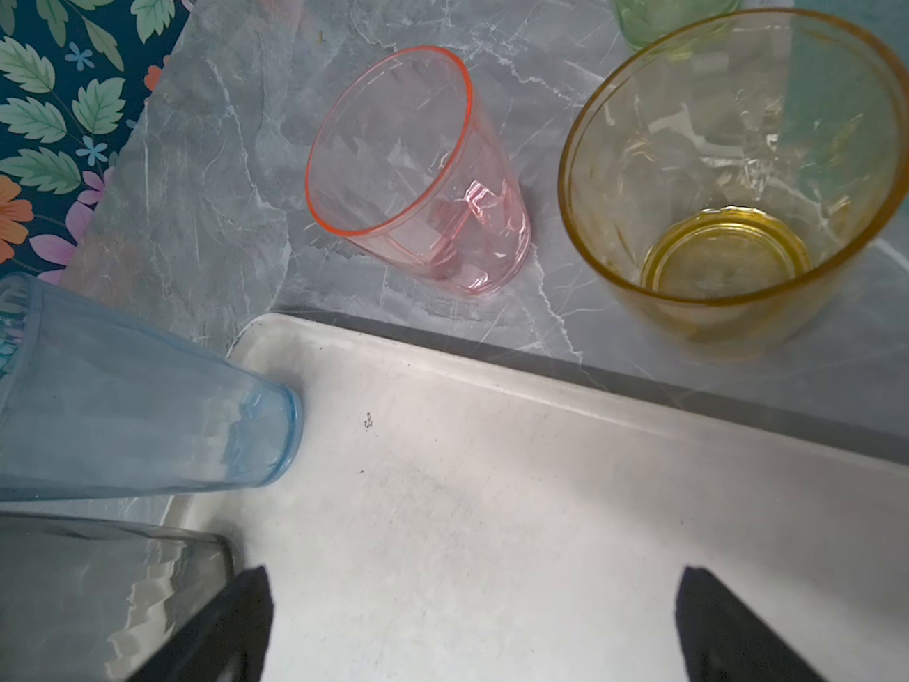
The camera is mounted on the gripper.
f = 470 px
Query: If the pale blue tumbler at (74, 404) were slid sideways to the nearer side edge of the photo, which edge would it reach, left or right?
a) left b) right
Result: a) left
Query: Is a left pan the correct fix for the pale blue tumbler being off-centre?
a) yes b) no
Result: a) yes
